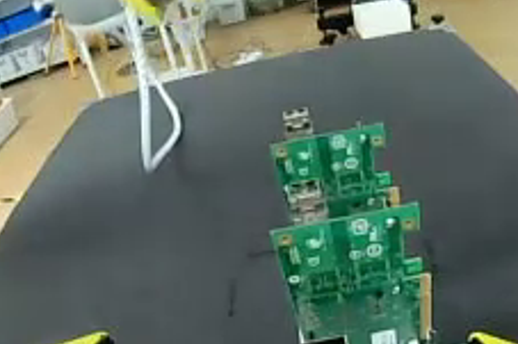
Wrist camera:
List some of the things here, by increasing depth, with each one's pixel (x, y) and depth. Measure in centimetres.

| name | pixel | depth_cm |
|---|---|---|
| green circuit board | [345, 256] | 21.5 |
| green circuit board | [327, 174] | 28.0 |

